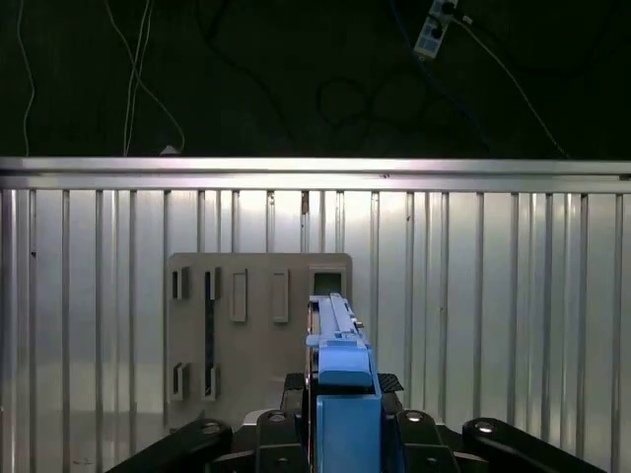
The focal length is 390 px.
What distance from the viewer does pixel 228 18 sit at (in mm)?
1263

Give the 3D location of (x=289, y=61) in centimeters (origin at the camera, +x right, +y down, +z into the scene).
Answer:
(-7.7, -57.9, 125.8)

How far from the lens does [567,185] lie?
44.0cm

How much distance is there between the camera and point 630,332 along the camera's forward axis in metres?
0.441

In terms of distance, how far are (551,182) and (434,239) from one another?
14.8 cm

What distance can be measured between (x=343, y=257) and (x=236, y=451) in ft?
1.118

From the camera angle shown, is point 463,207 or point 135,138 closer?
point 463,207

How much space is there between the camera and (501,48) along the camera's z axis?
1246 millimetres

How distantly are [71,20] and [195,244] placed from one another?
4.299 feet

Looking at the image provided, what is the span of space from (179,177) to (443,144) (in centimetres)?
101.7

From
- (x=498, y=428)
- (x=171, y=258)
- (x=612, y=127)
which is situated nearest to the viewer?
(x=498, y=428)

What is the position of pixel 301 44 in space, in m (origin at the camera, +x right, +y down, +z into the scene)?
(-0.039, -0.633, 1.256)

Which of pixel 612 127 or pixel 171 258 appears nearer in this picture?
pixel 171 258

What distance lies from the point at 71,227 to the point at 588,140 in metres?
1.450

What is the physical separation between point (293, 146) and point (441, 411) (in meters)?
0.985

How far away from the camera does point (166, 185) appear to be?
1.476 feet

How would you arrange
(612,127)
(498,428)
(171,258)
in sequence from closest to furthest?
(498,428) < (171,258) < (612,127)

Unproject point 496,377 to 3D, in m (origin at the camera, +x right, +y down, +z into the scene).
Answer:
(0.210, 0.157, 0.445)

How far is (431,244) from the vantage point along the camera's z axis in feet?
1.464

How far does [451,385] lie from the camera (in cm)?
44.7

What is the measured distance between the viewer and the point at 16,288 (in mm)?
454

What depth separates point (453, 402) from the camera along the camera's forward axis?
447 millimetres

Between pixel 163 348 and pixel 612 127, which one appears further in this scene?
pixel 612 127
